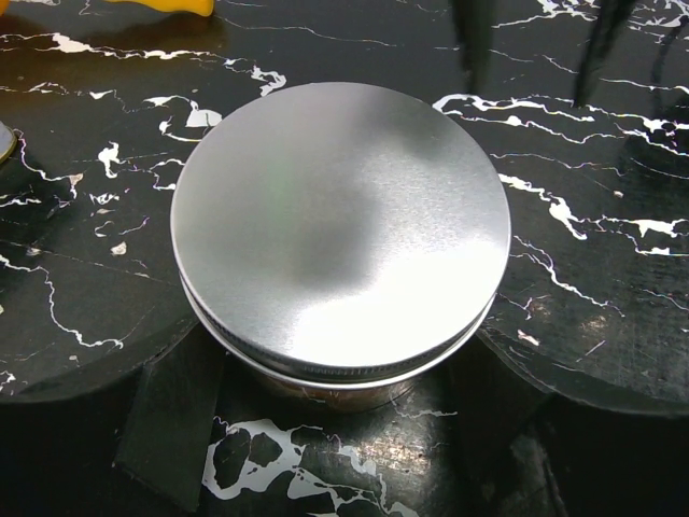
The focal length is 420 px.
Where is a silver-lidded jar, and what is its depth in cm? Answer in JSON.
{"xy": [340, 214], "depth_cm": 9.8}
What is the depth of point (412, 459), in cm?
13.5
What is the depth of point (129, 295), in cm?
16.4
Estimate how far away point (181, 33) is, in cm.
24.7
